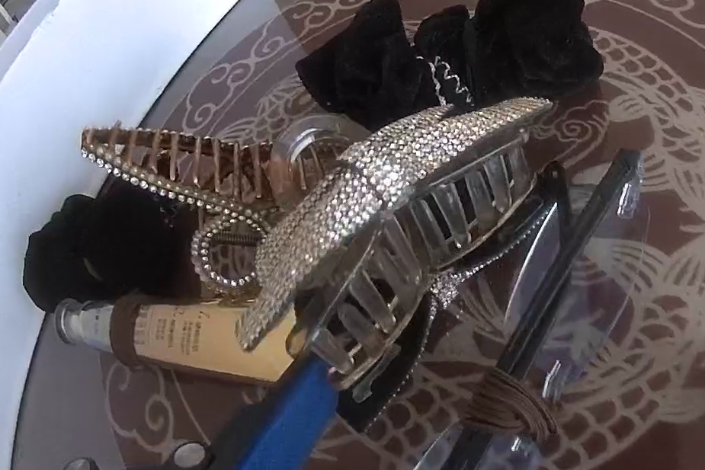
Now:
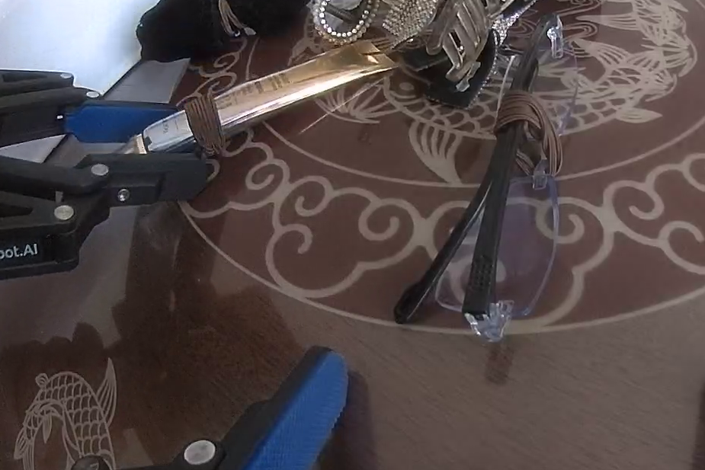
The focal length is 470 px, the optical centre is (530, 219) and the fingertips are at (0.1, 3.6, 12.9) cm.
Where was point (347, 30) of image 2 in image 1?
[239, 274]
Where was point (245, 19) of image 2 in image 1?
[106, 273]
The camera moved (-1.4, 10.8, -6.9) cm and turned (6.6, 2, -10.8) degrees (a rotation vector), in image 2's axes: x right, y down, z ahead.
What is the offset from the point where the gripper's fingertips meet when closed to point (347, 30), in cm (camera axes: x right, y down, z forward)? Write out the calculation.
In image 1: (239, 274)
Lens distortion: too large to triangulate
Estimated depth ≈ 20.5 cm
Right of the camera ≈ -9.0 cm
Down from the camera ≈ -9.3 cm
From the fingertips = (right, down, depth) − fingertips = (-9.0, -9.3, 20.5) − (0.1, 3.6, 12.9) = (-9.1, -12.9, 7.6) cm
Between the fingers? no
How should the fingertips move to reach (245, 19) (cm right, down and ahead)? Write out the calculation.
In image 1: (106, 273)
Lens distortion: too large to triangulate
Estimated depth ≈ 19.8 cm
Right of the camera ≈ -15.1 cm
Down from the camera ≈ -10.6 cm
From the fingertips = (right, down, depth) − fingertips = (-15.1, -10.6, 19.8) − (0.1, 3.6, 12.9) = (-15.2, -14.2, 6.9) cm
Between the fingers? no
